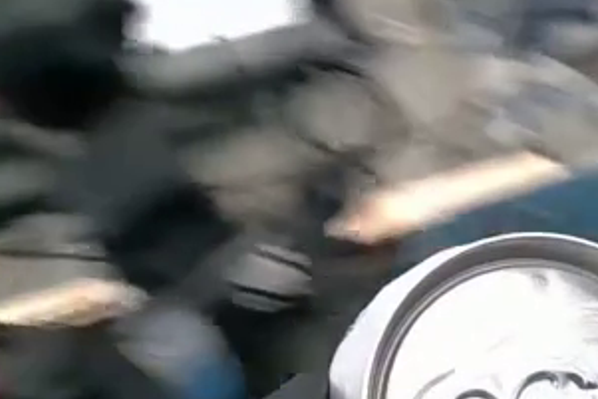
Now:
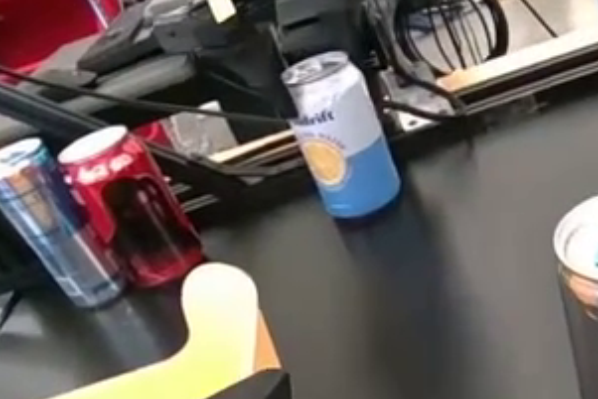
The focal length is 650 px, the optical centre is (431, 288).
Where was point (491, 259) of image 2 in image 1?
out of view
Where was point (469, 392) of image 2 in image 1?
out of view
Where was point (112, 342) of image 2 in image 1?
out of view
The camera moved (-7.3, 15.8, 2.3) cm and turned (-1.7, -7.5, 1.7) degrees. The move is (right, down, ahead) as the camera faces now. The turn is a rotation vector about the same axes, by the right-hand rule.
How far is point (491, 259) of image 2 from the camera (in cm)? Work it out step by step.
In image 1: out of view, so can't triangulate
Depth ≈ 44.9 cm
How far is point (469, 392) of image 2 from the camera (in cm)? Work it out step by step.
In image 1: out of view, so can't triangulate
Depth ≈ 35.8 cm
